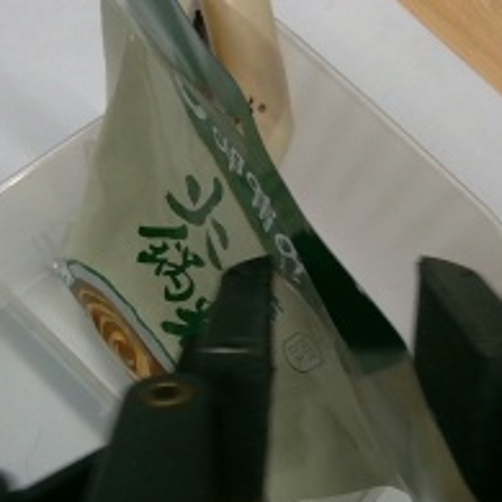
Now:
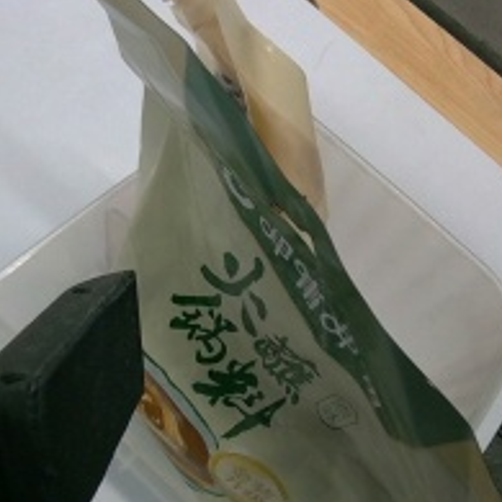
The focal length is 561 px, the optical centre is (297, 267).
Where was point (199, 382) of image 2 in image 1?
[167, 320]
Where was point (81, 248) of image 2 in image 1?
[62, 183]
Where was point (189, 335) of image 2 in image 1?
[157, 271]
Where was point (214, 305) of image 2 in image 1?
[181, 237]
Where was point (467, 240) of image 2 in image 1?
[482, 193]
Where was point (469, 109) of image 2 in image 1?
[495, 55]
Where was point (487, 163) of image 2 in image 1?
out of view
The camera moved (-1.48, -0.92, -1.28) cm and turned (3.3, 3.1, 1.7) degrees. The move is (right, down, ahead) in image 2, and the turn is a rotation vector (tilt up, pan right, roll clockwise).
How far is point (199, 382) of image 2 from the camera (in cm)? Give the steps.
In image 1: (167, 320)
Lens distortion: small
With the camera's turn undone = (167, 320) rotated by (-3.3, -3.1, -1.7) degrees = (136, 358)
Parallax in x = 136 - 199 = -63 px
Pixels from centre = 136 - 297 = -161 px
Depth = (focal length * move right - pixels from centre * move ahead) / parallax = (561 * (-1.48) - (-161) * (-1.28)) / (-63) = (-830.28 - 206.08) / (-63) = -1036.36 / (-63) = 16.5 cm
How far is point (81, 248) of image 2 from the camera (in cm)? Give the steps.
In image 1: (62, 183)
Lens distortion: small
With the camera's turn undone = (62, 183) rotated by (-3.3, -3.1, -1.7) degrees = (25, 222)
Parallax in x = 25 - 81 = -56 px
Pixels from centre = 25 - 297 = -272 px
Depth = (focal length * move right - pixels from centre * move ahead) / parallax = (561 * (-1.48) - (-272) * (-1.28)) / (-56) = (-830.28 - 348.16) / (-56) = -1178.44 / (-56) = 21.0 cm
